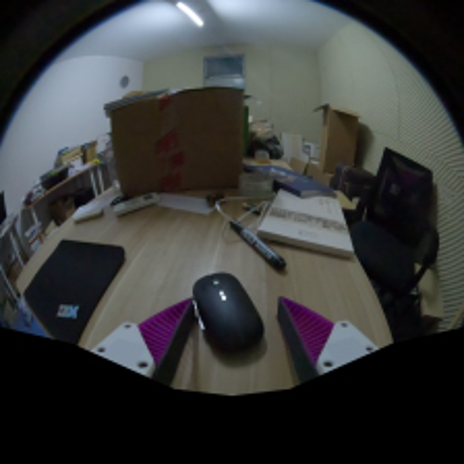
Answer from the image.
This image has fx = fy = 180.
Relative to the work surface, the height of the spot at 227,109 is 9.3 inches.
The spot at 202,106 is 9.8 inches above the work surface.
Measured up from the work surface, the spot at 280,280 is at 0.0 inches.
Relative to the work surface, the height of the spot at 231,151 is 4.5 inches.
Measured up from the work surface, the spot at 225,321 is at 1.6 inches.
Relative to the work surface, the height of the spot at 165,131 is 7.4 inches.
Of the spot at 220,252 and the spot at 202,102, the spot at 220,252 is lower.
